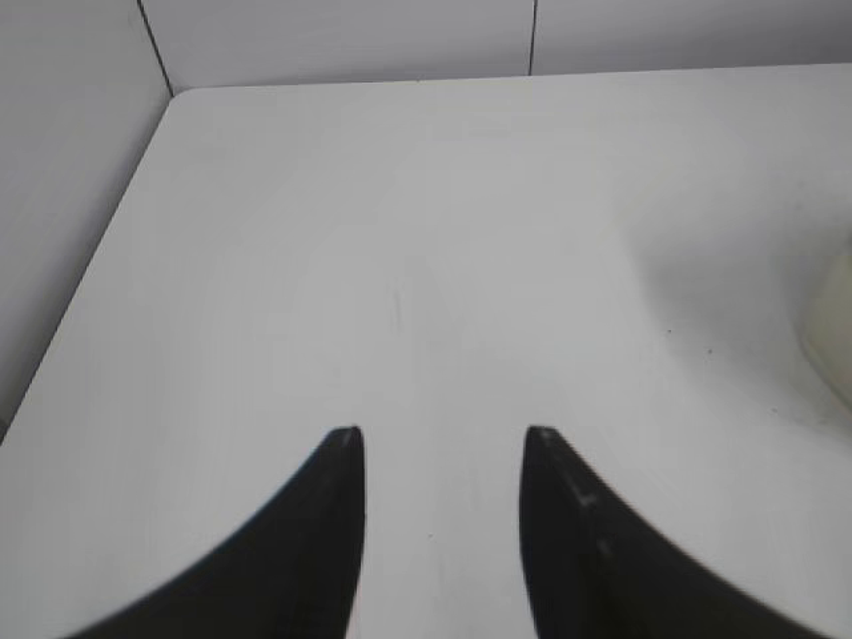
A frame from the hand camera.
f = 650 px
How far does the arm still need to advance before the fingertips are even with the bag at (832, 326)?
a) 9.5 cm b) 26.7 cm c) 16.0 cm
b
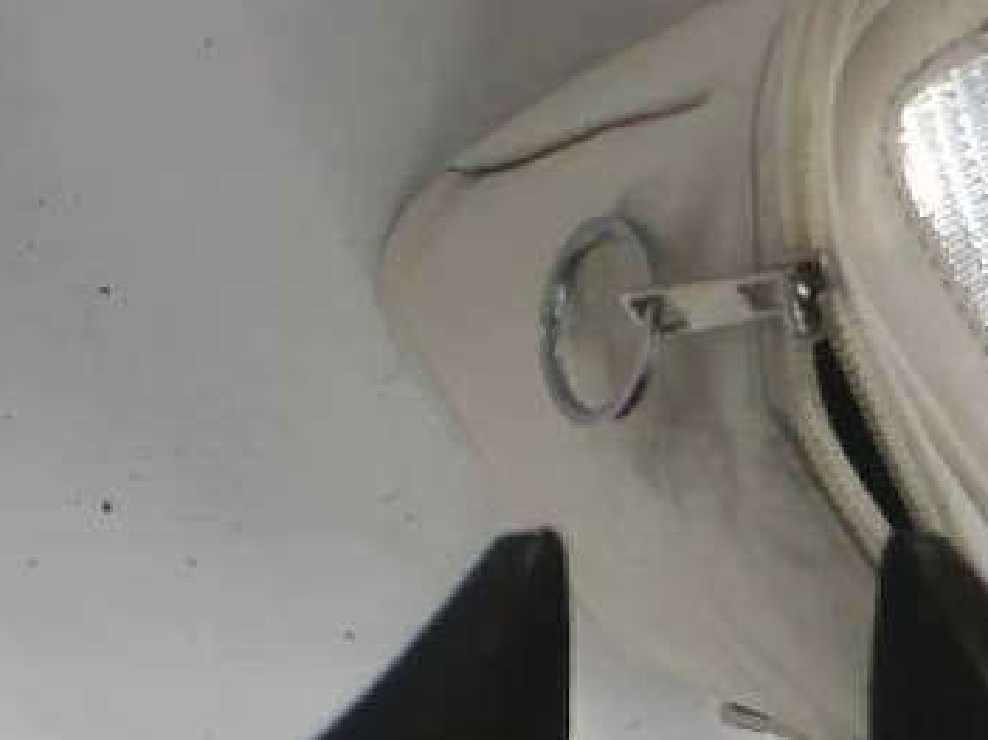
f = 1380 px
How far does the arm still need to advance before the fingertips are even with the bag at (707, 603)?
a) 4.2 cm b) 8.4 cm c) 5.9 cm d) 11.8 cm
b
